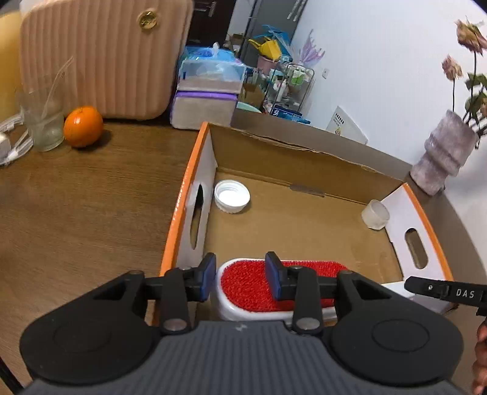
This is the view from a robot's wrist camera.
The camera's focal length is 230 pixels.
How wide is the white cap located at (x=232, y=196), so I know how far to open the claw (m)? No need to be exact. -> 0.04
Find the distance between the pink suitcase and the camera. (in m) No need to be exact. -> 0.23
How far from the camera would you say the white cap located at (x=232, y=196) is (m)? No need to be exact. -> 0.26
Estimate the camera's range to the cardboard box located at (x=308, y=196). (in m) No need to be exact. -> 0.32
